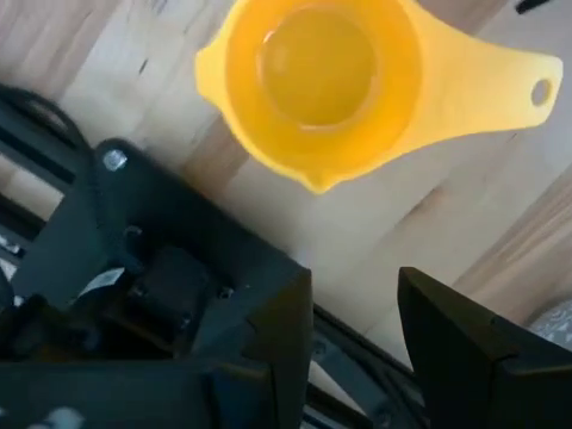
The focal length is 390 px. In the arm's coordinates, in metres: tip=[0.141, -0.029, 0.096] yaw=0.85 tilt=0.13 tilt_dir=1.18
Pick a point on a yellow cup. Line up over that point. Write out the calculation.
Yellow cup: pixel (328, 82)
Where the gripper would land: (314, 193)
Offset right in the image ≈ 0.006 m
Offset up in the image ≈ 0.057 m
Image right, in the arm's axes = (cos(yaw), sin(yaw)) = (cos(0.85), sin(0.85)) = (0.660, 0.751)
Image up, in the arm's axes = (-sin(yaw), cos(yaw)) = (-0.751, 0.660)
Move = offset right × image right + offset up × image up = 0.006 × (0.660, 0.751) + 0.057 × (-0.751, 0.660) = (-0.039, 0.042) m
Target = tip + move = (0.141, -0.029) + (-0.039, 0.042) = (0.102, 0.013) m
Length of the move = √((-0.039)² + 0.042²) = 0.057 m
Lined up before moving (within 0.02 m)? 0.057 ≥ 0.02, so no
